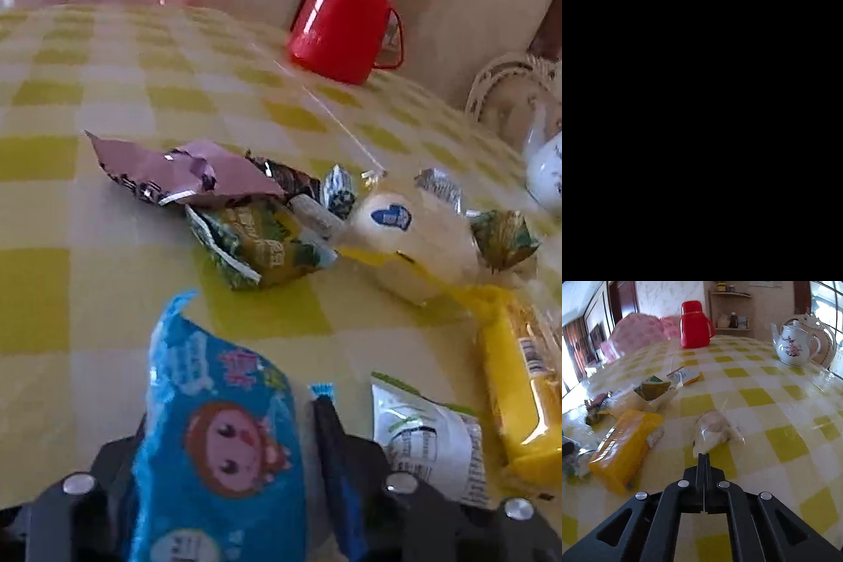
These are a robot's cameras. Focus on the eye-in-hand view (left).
(1) How far apart are the yellow packet at <534, 395> and the blue snack packet at <225, 467> in real space, point to point? In millimetres, please. Answer in JSON.
Solution: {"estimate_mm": 150}
(2) Which of the yellow packet at <534, 395> and the blue snack packet at <225, 467> is at the front, depth-wise? Answer in JSON.
Solution: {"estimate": "blue snack packet"}
(3) Work out how far pixel <543, 500> is from the camera's viewpoint. In millimetres, please. Answer in JSON.
Solution: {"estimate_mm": 157}
(4) Quick one: depth of pixel <503, 337>? In millimetres, please. Answer in JSON.
Solution: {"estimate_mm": 185}
(5) Which of pixel <0, 194> or pixel <545, 557> is the shorter distance from the camera? Answer in JSON.
Solution: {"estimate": "pixel <545, 557>"}
(6) Please tell me the depth of pixel <406, 66> as seen from the camera. In millimetres, please. Answer in JSON.
Solution: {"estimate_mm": 1266}
(7) Which one is closer up, pixel <3, 19> or pixel <523, 458>? Answer in JSON.
Solution: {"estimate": "pixel <523, 458>"}
